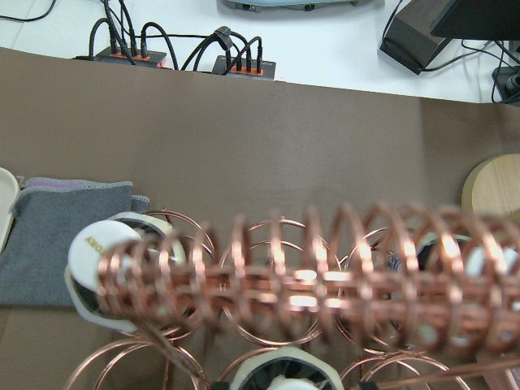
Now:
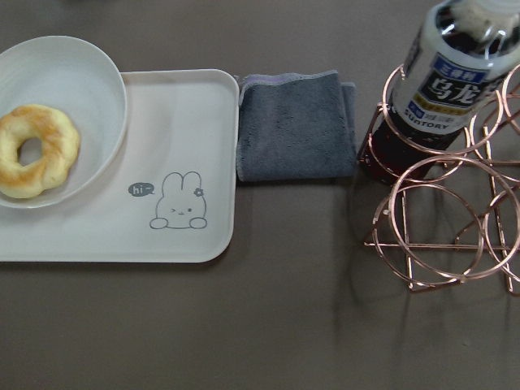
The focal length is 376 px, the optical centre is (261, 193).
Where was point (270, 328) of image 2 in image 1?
out of view
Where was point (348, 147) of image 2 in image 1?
hidden
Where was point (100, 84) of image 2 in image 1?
out of view
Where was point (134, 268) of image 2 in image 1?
out of view
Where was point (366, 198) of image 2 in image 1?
hidden
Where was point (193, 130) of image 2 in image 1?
out of view
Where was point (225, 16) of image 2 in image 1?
[32, 105]
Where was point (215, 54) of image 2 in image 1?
[9, 147]
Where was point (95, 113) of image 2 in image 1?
out of view
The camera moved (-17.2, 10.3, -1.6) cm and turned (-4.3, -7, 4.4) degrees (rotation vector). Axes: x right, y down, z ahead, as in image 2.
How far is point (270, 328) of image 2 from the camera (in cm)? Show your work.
In image 1: out of view, so can't triangulate
Depth by eye ≈ 34.9 cm
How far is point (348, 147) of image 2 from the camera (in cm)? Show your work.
In image 1: hidden, so can't triangulate
Depth by eye ≈ 38.0 cm
